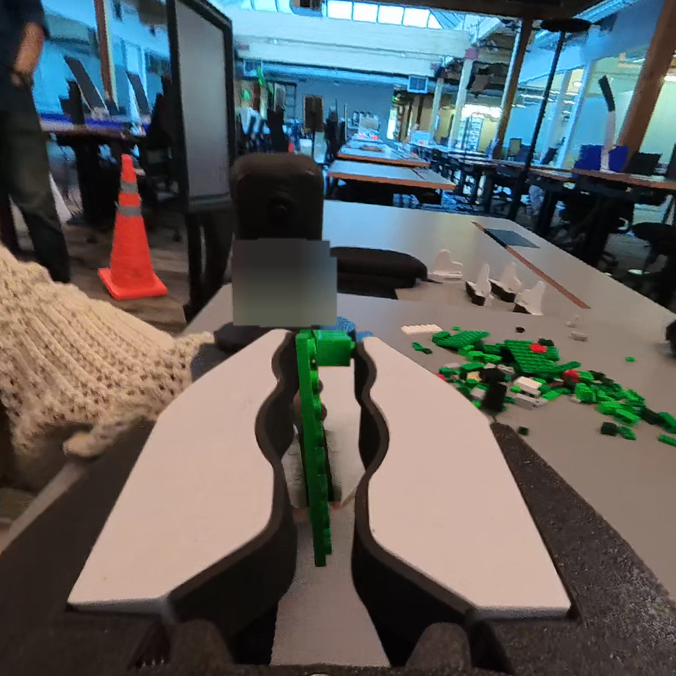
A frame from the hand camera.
In this photo, of the spot at pixel (661, 424) and the spot at pixel (430, 514), the more distant one is the spot at pixel (661, 424).
The camera is separated from the spot at pixel (270, 193) by 0.23 m.
Seen from the camera, the spot at pixel (227, 147) lies at a depth of 0.92 m.
Behind the spot at pixel (203, 124), at a greater camera distance, sits the spot at pixel (675, 189), by 2.06 m.
The z-distance from the camera to the spot at pixel (407, 270) is 0.83 m.
The actual distance between the spot at pixel (203, 124) and the spot at pixel (227, 147) is close to 0.11 m.
